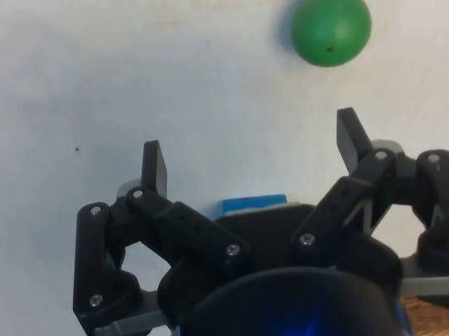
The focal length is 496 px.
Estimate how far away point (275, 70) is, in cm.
32.4
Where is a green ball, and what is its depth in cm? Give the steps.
Location: (331, 31)
Edge pixels: (292, 33), (370, 33)
Apparent size = 370 − 292 = 78 px
Actual size ≈ 4.2 cm
Depth = focal length × actual size / apparent size = 496 × 4.2 / 78 = 26.7 cm
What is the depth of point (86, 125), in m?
0.35
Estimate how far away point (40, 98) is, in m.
0.34
